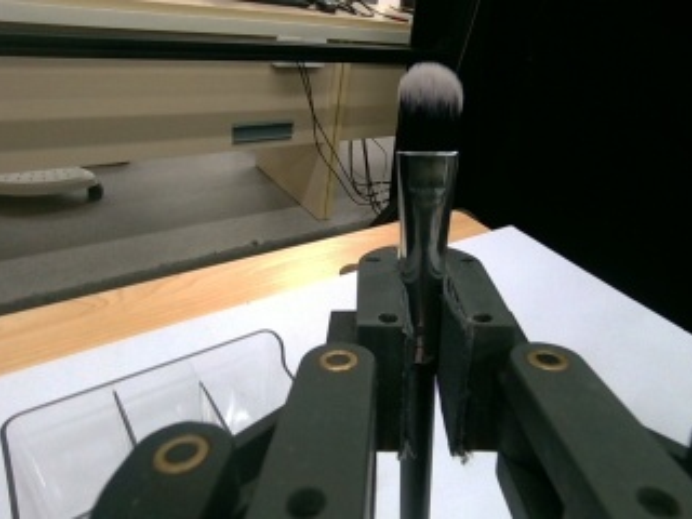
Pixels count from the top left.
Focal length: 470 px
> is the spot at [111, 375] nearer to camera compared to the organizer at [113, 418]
no
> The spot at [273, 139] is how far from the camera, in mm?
around 1568 mm
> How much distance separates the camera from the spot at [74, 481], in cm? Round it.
around 22 cm
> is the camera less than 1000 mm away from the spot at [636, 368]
yes
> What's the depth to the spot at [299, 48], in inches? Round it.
around 43 in
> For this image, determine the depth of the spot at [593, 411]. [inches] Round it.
around 2 in
